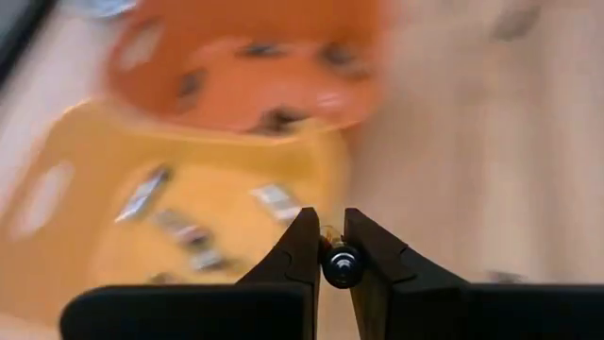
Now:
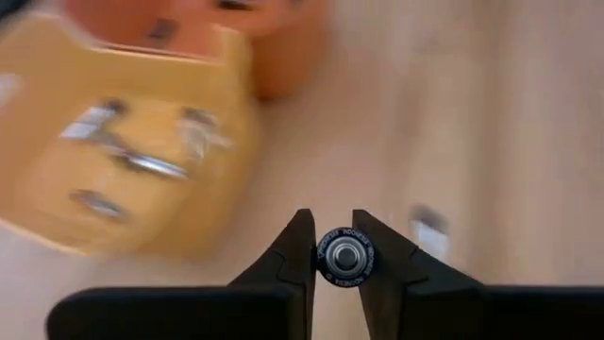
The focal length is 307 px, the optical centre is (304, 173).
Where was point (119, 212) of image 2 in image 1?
hidden
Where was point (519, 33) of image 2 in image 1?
[561, 81]
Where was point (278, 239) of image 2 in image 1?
on the gripper
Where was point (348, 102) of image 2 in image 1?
[412, 165]
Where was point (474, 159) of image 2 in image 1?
[542, 218]
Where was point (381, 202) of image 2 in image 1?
[465, 270]
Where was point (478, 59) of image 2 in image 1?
[527, 111]
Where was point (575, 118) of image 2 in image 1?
out of view
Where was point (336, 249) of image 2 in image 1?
moved
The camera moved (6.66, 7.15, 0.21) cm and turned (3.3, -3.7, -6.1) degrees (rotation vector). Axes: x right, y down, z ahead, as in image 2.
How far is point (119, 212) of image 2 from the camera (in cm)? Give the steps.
In image 1: hidden, so can't triangulate
Depth by eye ≈ 21.8 cm
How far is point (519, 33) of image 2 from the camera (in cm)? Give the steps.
In image 1: (561, 81)
Lens distortion: small
Without the rotation = (561, 81) rotated by (-3.3, 3.7, 6.1) degrees = (601, 125)
Disparity in y = 125 − 33 = 92 px
Pixels from centre = 125 − 173 = -48 px
Depth = (focal length × move down − pixels from centre × move ahead) ÷ disparity = (307 × 7.15 − (-48) × 0.21) ÷ 92 = (2195.05 − (-10.08)) ÷ 92 = 2205.13 ÷ 92 = 24.0 cm
